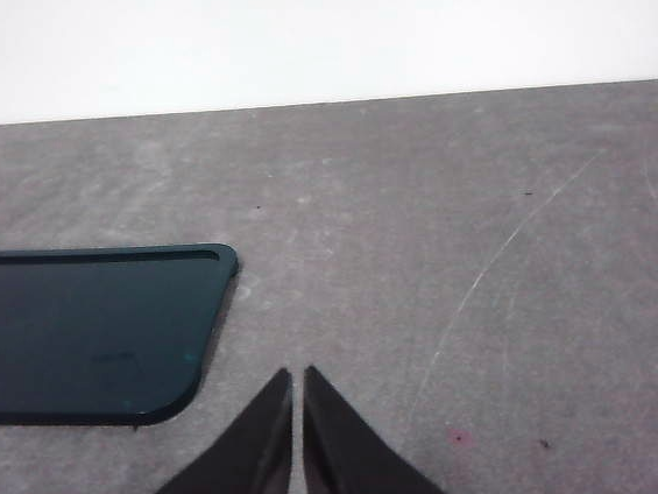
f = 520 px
1. Would the hand remain short of the flat dark teal rounded-corner tray at (x=64, y=330) following a 12 in forward move along its axis? (yes/no)
no
2. Before grasping the flat dark teal rounded-corner tray at (x=64, y=330), should you move the gripper right? (yes/no)
no
